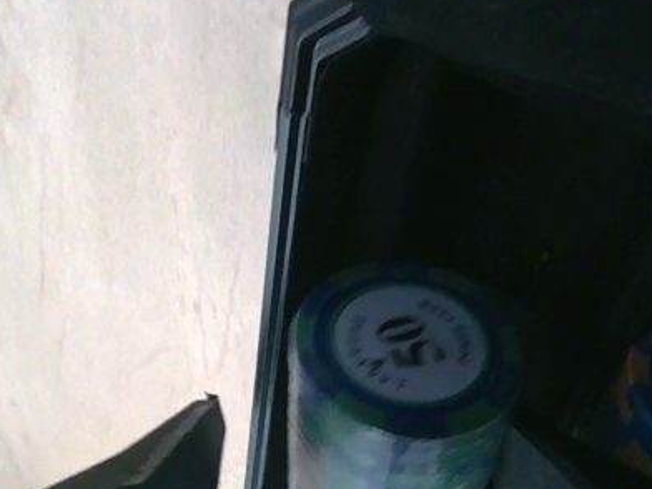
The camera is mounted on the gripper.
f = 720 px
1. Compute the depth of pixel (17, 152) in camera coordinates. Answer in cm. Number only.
25.7
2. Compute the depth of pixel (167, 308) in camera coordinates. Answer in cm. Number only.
25.5
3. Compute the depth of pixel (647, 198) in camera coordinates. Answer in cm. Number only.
11.9
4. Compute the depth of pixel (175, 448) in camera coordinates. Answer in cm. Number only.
10.6
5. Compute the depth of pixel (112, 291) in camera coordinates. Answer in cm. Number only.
27.0
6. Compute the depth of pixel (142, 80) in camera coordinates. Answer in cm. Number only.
20.3
